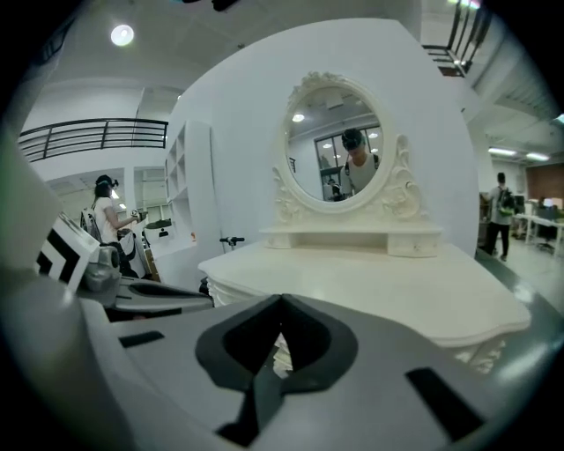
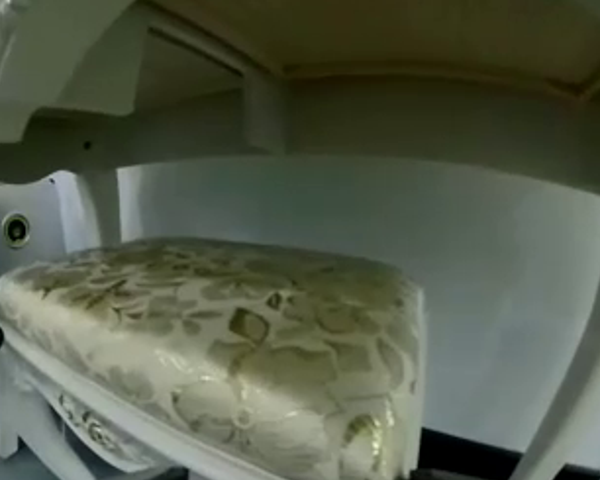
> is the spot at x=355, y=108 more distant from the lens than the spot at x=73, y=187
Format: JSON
{"answer": false}
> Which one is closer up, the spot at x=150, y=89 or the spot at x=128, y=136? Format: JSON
{"answer": "spot at x=150, y=89"}
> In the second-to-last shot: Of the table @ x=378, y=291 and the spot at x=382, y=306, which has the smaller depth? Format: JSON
{"answer": "spot at x=382, y=306"}
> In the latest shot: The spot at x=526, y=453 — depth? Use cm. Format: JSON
{"answer_cm": 30.5}
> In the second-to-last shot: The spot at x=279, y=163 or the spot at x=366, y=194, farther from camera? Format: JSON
{"answer": "spot at x=279, y=163"}
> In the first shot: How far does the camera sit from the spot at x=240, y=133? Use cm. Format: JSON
{"answer_cm": 79.3}
